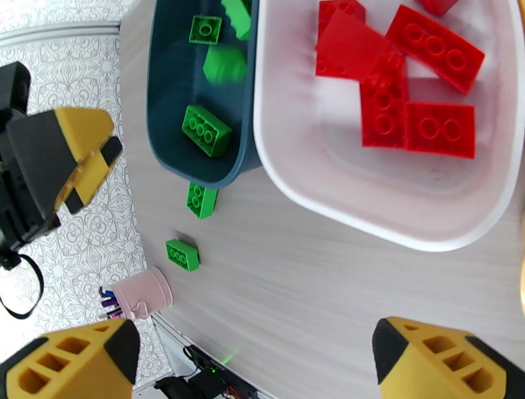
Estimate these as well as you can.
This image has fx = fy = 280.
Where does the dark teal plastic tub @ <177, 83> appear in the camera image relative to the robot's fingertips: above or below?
above
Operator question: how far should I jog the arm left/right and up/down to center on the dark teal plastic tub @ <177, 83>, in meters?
0.10 metres left, then 0.07 metres up
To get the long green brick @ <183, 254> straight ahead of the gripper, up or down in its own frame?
down
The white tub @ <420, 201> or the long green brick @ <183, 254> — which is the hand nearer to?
the white tub
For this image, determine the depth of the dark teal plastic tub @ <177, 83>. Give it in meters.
approx. 0.29 metres
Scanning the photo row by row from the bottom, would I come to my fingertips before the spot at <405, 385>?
no
